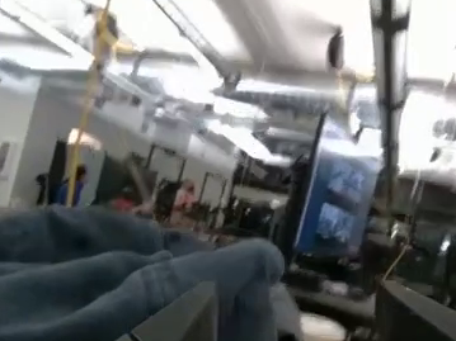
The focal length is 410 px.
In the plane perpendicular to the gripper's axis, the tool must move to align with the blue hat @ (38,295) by 3.4 inches to the left and 0.6 inches down.
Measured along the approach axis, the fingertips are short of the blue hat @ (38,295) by 1.1 inches.
